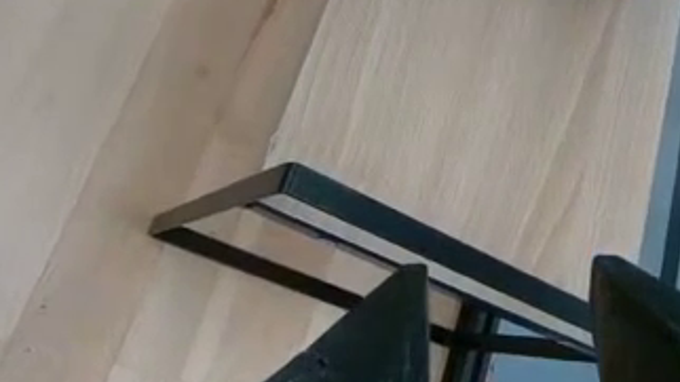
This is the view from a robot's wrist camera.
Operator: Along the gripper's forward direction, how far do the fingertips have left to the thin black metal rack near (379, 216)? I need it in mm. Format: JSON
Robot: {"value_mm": 113}
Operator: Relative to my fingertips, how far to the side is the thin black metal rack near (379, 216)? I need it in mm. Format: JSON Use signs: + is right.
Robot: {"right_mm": -27}
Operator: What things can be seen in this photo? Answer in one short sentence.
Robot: A black frame, pale wood-grain surfaces and the dark tips of a gripper are in view.
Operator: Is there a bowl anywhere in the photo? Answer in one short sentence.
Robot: No, there is no bowl in view.
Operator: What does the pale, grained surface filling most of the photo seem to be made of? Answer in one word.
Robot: Wood
